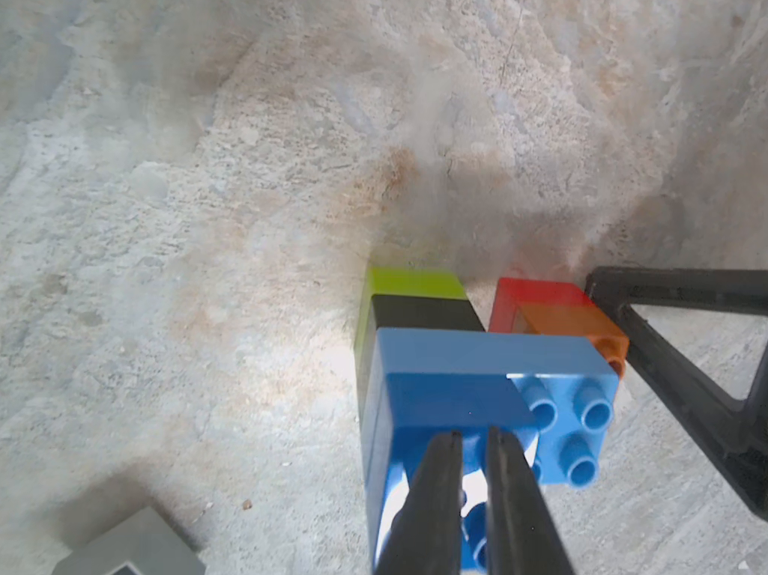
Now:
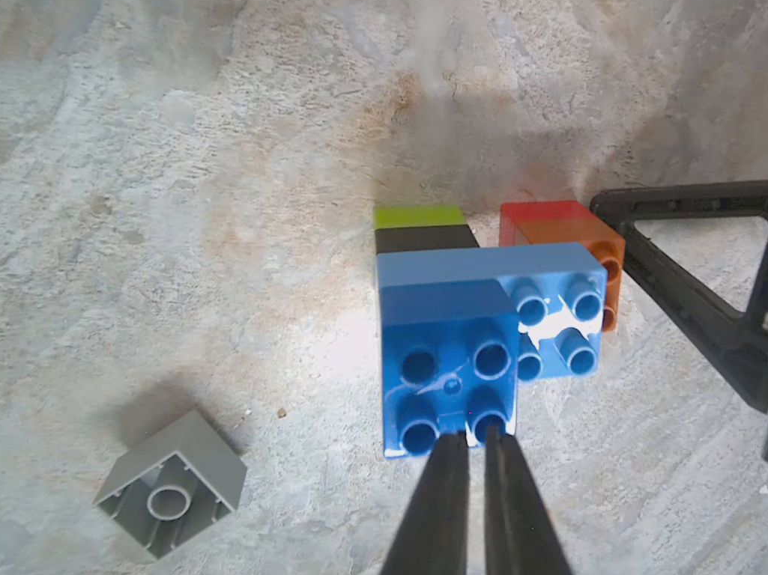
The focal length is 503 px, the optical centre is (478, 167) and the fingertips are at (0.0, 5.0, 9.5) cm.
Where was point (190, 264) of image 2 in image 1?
[153, 347]
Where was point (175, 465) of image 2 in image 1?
out of view
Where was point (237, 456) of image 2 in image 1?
[194, 553]
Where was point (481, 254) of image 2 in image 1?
[485, 341]
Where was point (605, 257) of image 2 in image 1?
[611, 356]
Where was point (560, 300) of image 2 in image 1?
[569, 405]
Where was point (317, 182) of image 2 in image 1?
[299, 259]
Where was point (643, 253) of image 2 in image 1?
[641, 338]
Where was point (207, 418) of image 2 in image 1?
[162, 514]
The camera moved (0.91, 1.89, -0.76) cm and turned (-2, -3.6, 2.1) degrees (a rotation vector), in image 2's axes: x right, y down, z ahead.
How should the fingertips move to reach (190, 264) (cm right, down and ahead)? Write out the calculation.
Same point in image 1: (153, 347)
Lens distortion: small
Without the rotation = (153, 347) rotated by (2, 3.6, -2.1) degrees = (206, 332)
Disparity in y = 332 - 264 = 68 px
Pixels from centre = 332 - 167 = 165 px
Depth = (focal length × move down - pixels from centre × move ahead) / disparity = (503 × 1.89 - 165 × (-0.76)) / 68 = (950.67 - (-125.4)) / 68 = 1076.07 / 68 = 15.8 cm
Right of the camera ≈ -9.0 cm
Down from the camera ≈ 2.8 cm
Offset = (right, down, depth) - fingertips = (-9.0, 2.8, 15.8) - (0.0, 5.0, 9.5) = (-9.0, -2.2, 6.3) cm
Would the fingertips close on that exact spot? no
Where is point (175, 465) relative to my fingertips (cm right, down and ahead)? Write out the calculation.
Same point in image 1: out of view, so can't triangulate
Depth ≈ 16.8 cm
Right of the camera ≈ -10.1 cm
Down from the camera ≈ 9.3 cm
Offset = (right, down, depth) - fingertips = (-10.1, 9.3, 16.8) - (0.0, 5.0, 9.5) = (-10.1, 4.3, 7.3) cm
Would the fingertips close on that exact spot? no
